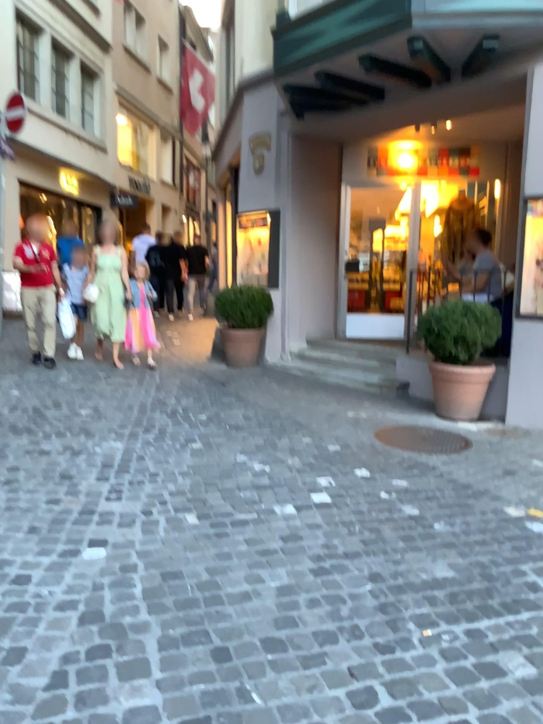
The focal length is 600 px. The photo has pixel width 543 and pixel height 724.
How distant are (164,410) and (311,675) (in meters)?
3.14

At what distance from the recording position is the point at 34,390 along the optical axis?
4.91m

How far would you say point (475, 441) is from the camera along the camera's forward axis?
4.50m

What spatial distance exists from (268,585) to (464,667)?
2.56 ft

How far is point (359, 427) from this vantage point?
463 centimetres

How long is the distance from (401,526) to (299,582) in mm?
790

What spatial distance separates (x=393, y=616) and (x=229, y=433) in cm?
234

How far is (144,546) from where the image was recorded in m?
2.68

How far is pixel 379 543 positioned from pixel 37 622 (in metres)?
1.51

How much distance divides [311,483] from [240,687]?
181 cm

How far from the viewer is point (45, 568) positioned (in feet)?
8.03

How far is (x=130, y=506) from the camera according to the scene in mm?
3121

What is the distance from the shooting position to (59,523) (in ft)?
9.47

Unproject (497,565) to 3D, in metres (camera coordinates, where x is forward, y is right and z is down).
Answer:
(2.62, 1.00, 0.93)

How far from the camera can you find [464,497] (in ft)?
11.1

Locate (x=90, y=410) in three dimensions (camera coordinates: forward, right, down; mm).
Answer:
(4609, -1386, 432)

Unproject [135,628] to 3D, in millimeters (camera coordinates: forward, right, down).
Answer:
(2064, -465, 945)

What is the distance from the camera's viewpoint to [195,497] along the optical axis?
3.27 m
